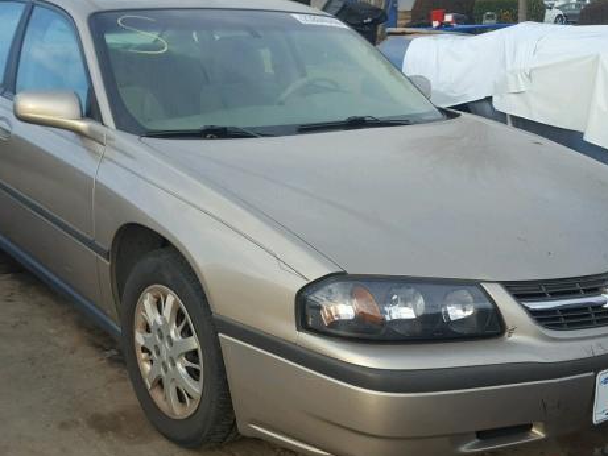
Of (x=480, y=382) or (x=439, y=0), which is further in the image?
(x=439, y=0)

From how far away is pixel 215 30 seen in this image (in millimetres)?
3756

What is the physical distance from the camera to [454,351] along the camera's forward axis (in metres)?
2.36

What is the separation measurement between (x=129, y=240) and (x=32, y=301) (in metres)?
1.53

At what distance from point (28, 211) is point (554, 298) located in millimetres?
2404

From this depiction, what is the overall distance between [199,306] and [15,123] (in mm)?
1706

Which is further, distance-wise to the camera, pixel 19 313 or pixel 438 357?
pixel 19 313

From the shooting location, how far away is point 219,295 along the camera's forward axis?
2590 mm

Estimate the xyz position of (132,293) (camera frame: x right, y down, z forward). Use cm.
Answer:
(-61, 23, 306)

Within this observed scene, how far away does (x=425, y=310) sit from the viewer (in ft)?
7.78

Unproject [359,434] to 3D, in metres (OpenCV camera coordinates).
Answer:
(0.15, 0.57, 2.36)

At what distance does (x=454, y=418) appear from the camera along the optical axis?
7.69 ft

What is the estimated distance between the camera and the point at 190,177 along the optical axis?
2.83 metres

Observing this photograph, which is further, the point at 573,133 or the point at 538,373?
the point at 573,133

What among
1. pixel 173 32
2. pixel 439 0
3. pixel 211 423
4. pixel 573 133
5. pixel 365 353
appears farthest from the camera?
pixel 439 0

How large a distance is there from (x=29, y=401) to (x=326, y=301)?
161 centimetres

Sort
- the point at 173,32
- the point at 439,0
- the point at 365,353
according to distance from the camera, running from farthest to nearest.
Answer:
the point at 439,0, the point at 173,32, the point at 365,353

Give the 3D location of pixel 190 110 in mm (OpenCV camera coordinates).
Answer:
(-442, -460, 3394)

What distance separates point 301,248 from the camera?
2.44 m

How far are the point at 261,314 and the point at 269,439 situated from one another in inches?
16.4

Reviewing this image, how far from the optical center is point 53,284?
152 inches

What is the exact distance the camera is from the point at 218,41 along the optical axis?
12.2ft

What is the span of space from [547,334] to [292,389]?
0.74m
